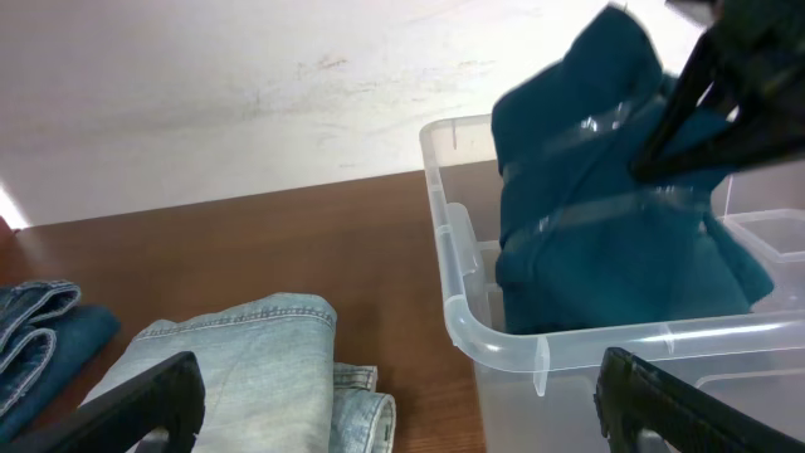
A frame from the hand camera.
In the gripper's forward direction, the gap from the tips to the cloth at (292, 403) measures 0.10 meters.
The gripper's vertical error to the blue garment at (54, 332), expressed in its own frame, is 0.13 meters down.
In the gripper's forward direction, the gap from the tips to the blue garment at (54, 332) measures 0.16 meters.
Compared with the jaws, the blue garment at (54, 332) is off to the left.
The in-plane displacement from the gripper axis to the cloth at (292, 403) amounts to 0.07 meters left and 0.13 meters down.
